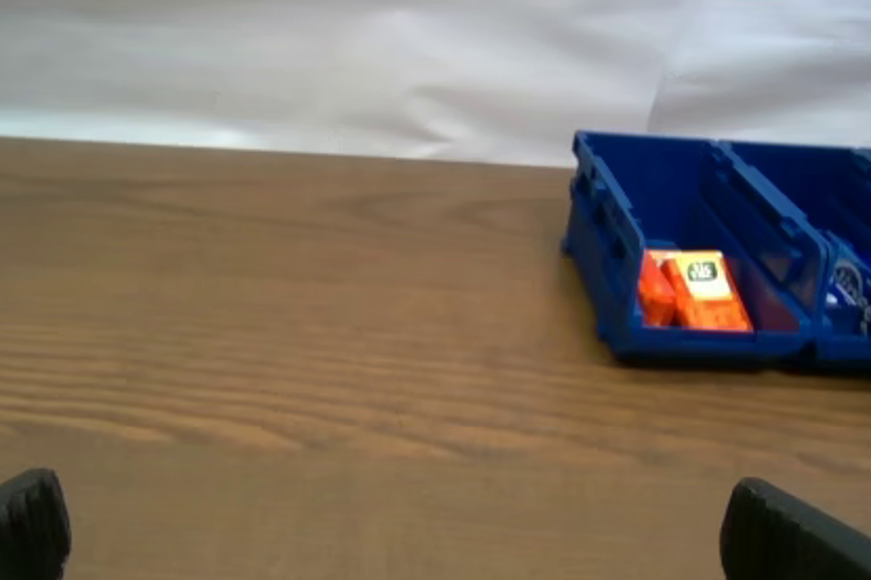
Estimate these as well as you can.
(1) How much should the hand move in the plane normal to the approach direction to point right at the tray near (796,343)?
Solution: 20.4 cm right and 12.1 cm down
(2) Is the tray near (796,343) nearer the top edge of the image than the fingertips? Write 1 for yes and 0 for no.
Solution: 1
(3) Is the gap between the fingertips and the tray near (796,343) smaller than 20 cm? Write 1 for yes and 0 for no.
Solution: 0
